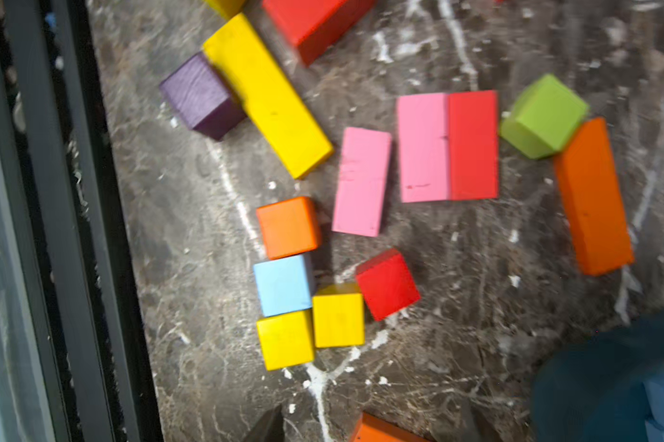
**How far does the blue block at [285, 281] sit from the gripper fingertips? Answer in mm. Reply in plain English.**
Approximately 107 millimetres.

